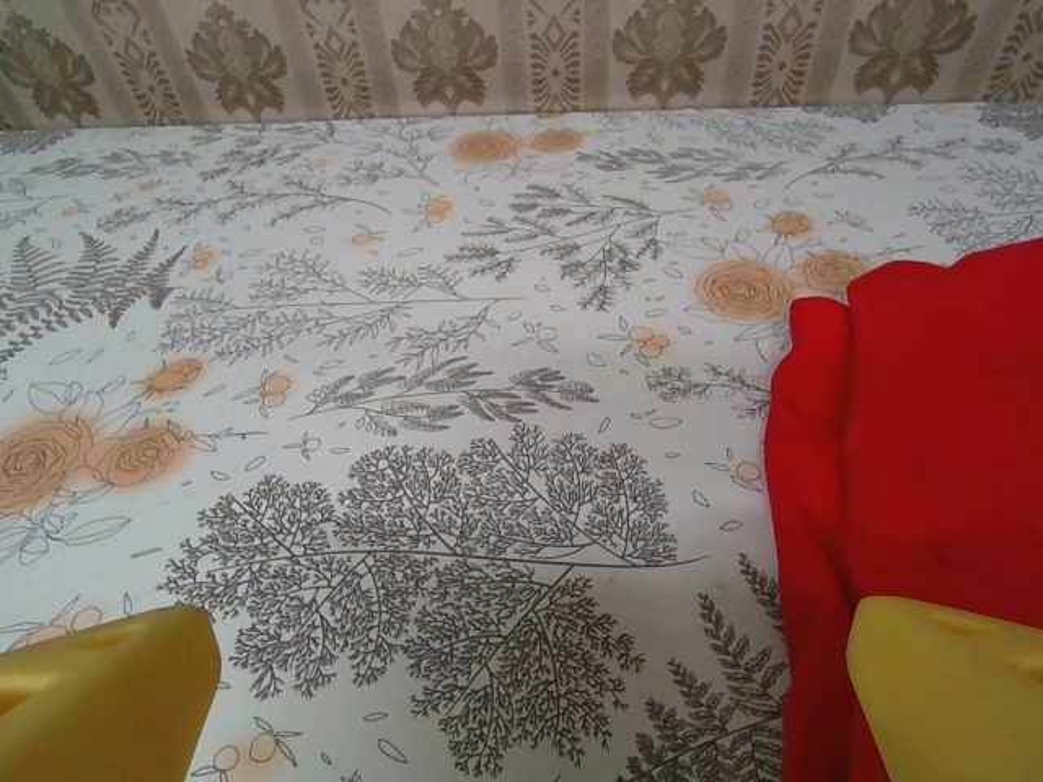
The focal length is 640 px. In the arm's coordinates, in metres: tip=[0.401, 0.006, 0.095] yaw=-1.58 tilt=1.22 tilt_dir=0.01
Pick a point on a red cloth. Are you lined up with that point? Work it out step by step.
Red cloth: pixel (903, 447)
Going straight down, the gripper lands at: (556, 775)
Offset right in the image ~ 0.108 m
Offset up in the image ~ 0.078 m
Image right, in the arm's axes = (cos(yaw), sin(yaw)) = (cos(-1.58), sin(-1.58)) = (-0.009, -1.000)
Image up, in the arm's axes = (-sin(yaw), cos(yaw)) = (1.000, -0.009)
Move = offset right * image right + offset up * image up = 0.108 * (-0.009, -1.000) + 0.078 * (1.000, -0.009) = (0.077, -0.109) m
Goal = tip + move = (0.401, 0.006) + (0.077, -0.109) = (0.478, -0.103) m
Distance to move = sqrt(0.077**2 + (-0.109)**2) = 0.133 m
Lined up (within 0.02 m)? 0.133 >= 0.02, so no
